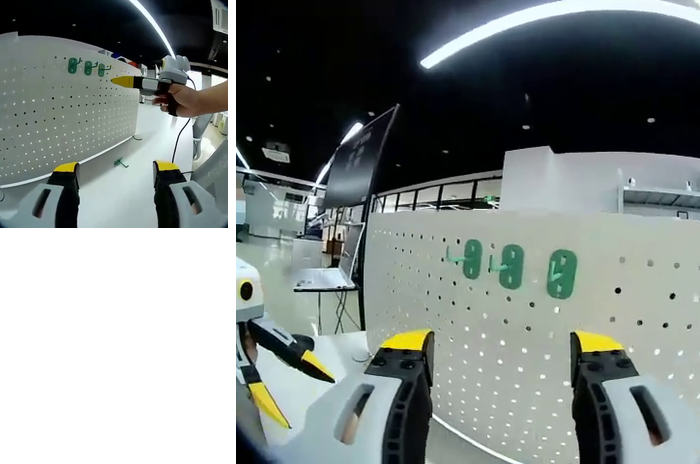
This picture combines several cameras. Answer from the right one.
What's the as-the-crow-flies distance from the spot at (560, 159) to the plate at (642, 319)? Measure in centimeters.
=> 298.3 centimeters
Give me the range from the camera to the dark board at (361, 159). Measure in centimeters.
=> 65.2 centimeters
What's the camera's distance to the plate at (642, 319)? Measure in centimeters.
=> 11.0 centimeters
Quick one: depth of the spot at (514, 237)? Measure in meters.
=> 0.200 meters
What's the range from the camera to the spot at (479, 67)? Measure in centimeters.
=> 168.7 centimeters
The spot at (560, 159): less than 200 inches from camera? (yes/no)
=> yes
